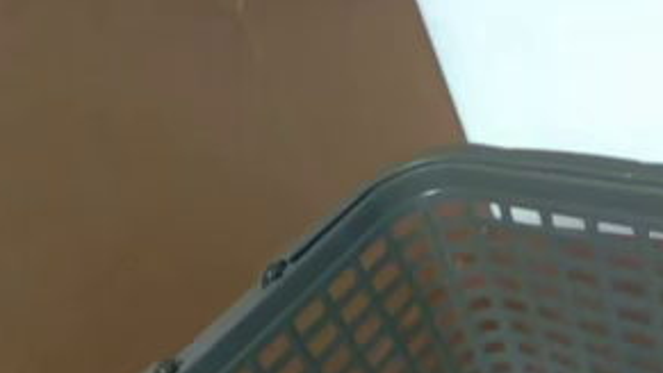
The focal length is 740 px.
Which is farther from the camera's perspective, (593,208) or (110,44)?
(110,44)

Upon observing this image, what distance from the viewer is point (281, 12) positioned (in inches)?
26.20

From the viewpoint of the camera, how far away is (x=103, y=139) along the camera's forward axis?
55.7 centimetres

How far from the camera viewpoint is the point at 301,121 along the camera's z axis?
68.8 centimetres

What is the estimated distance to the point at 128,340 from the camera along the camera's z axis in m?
0.584

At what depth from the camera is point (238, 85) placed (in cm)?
63.7

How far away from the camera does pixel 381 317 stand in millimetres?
566

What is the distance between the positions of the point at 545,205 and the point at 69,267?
0.344 metres

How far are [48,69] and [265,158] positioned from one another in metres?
0.206

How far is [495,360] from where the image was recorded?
2.085ft

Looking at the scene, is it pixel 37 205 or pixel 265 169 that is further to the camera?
pixel 265 169

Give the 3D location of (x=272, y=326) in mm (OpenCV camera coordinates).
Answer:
(-40, 94, 503)

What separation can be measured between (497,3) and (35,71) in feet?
1.493

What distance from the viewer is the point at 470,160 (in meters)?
0.537

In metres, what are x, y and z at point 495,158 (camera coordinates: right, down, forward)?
(0.117, -0.021, 0.527)

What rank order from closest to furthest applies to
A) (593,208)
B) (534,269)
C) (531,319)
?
(593,208) → (534,269) → (531,319)

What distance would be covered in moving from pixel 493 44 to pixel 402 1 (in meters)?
0.108

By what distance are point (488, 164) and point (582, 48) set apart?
0.878ft

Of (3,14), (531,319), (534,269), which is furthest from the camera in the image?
(531,319)

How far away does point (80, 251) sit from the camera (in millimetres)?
552

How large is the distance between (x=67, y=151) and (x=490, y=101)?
18.91 inches

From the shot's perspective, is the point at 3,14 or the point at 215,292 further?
the point at 215,292

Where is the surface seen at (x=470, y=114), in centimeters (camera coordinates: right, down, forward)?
(16.3, -8.5, 86.5)
